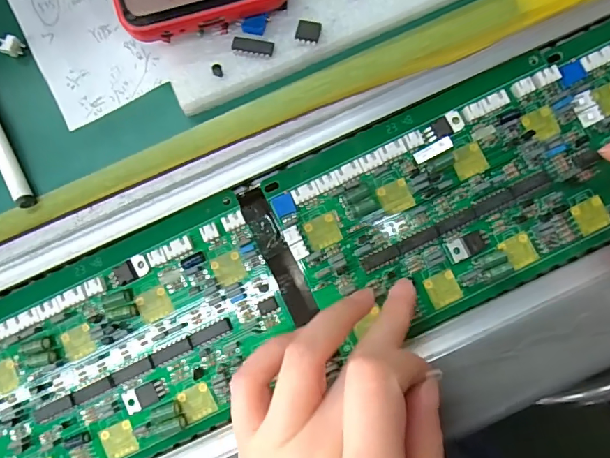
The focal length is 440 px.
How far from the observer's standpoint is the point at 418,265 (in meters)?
0.211

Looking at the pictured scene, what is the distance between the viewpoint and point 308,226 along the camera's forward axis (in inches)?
8.47

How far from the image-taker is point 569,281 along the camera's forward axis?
205 millimetres

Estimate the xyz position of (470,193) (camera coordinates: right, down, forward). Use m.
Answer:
(0.080, -0.017, 0.213)

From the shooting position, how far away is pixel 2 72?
0.217m

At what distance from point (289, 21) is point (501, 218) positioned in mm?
137

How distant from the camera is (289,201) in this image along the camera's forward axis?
21.1 centimetres

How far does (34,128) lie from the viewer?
0.699 feet

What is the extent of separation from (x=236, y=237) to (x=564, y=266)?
160 millimetres

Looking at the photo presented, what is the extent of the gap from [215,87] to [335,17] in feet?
0.212

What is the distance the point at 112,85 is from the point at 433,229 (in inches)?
6.75

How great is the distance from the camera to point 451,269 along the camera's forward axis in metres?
0.211

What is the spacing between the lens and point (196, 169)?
209 mm

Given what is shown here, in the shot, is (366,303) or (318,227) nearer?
(366,303)

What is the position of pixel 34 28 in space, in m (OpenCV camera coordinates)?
(-0.135, -0.100, 0.219)

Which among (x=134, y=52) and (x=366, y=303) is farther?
(x=134, y=52)

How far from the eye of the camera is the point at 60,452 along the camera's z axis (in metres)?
0.206

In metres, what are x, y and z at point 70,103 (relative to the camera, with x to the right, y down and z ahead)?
(-0.115, -0.061, 0.214)

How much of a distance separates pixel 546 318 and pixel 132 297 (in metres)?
0.193

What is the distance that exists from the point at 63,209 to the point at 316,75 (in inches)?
5.23
